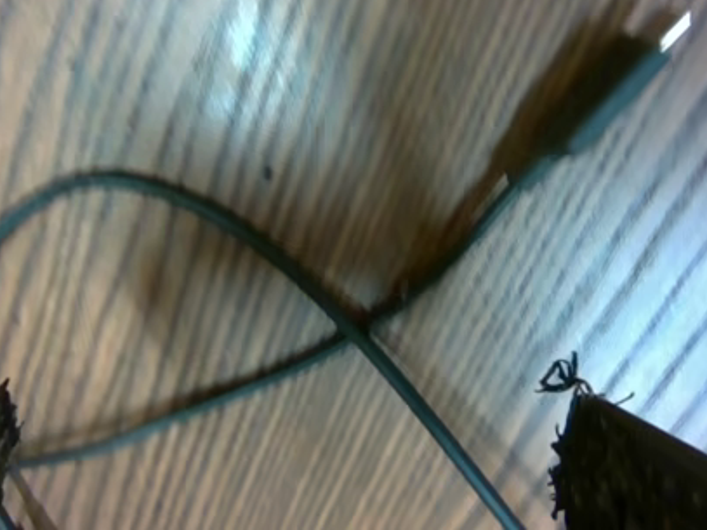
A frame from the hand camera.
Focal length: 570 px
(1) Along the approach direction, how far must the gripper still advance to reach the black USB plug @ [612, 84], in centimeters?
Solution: 3.9cm
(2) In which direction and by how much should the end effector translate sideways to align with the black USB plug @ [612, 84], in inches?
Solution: 2.5in right
